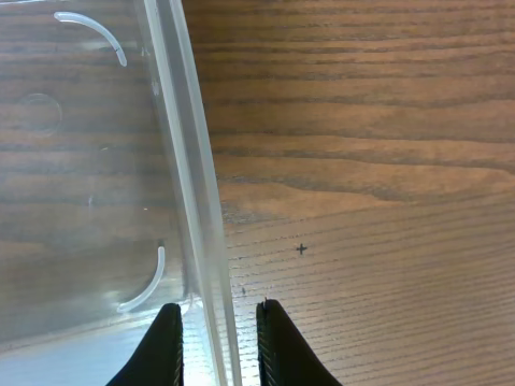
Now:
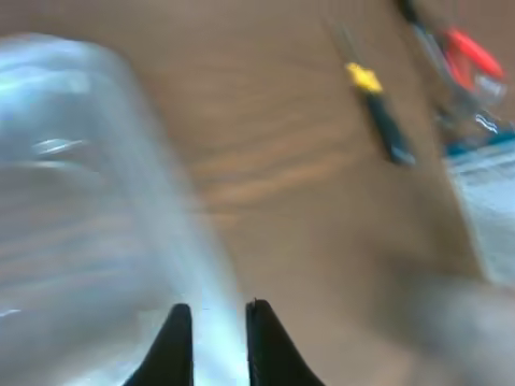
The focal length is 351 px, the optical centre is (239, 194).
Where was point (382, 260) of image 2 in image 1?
out of view
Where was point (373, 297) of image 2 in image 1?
out of view
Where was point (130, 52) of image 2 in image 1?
out of view
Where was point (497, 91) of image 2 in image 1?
out of view
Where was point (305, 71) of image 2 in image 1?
out of view
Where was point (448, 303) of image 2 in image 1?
out of view
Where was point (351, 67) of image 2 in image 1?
out of view
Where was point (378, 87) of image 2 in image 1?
out of view
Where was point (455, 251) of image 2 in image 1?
out of view
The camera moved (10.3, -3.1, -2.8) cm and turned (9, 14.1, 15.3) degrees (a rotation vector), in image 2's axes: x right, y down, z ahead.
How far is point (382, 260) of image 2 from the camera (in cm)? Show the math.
Match in image 1: out of view, so can't triangulate
Depth: about 31.1 cm
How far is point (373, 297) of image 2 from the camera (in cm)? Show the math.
Match in image 1: out of view, so can't triangulate
Depth: about 30.1 cm
